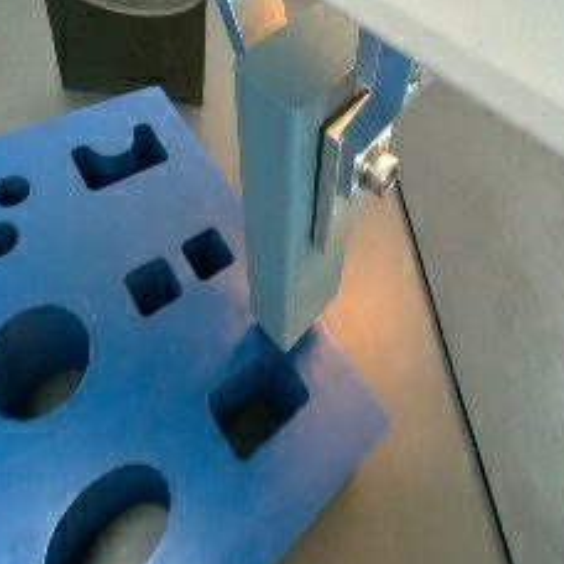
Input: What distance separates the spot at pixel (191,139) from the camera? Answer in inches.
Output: 10.0 inches
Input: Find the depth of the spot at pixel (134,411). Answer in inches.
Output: 6.5 inches
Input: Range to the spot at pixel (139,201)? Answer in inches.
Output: 8.7 inches
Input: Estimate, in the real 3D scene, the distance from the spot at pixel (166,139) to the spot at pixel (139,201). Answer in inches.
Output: 1.8 inches
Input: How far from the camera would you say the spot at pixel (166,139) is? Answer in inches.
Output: 9.8 inches
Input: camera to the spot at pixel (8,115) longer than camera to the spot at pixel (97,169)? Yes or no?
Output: yes
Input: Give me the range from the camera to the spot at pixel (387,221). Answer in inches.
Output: 13.0 inches
